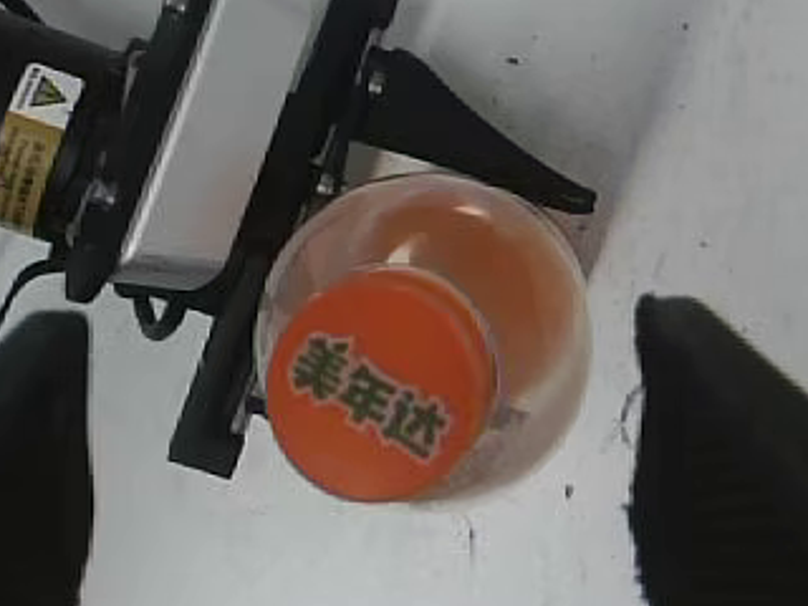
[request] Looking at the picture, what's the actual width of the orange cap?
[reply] 3.2 cm.
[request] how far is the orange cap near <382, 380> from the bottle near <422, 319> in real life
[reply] 1.0 cm.
